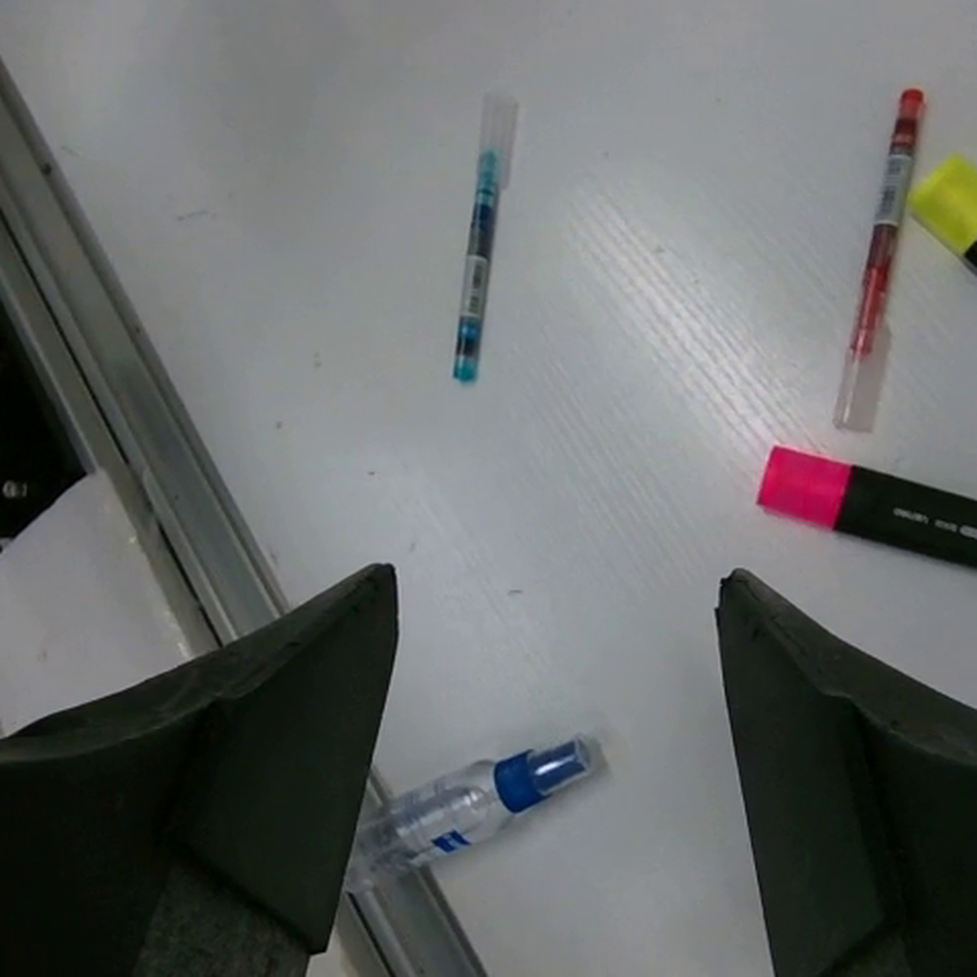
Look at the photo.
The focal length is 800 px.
Input: What is the forward (approach-axis) distance from the jaw tips to the yellow-capped black highlighter at (963, 204)?
(a) 56 cm (b) 20 cm (c) 28 cm (d) 40 cm
Output: b
Input: Is the blue pen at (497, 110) on the gripper's right or left side?
(a) left (b) right
Output: a
Input: how far sideways is the pink-capped highlighter at (855, 499) from the tool tip
(a) 11 cm right (b) 11 cm left
Output: a
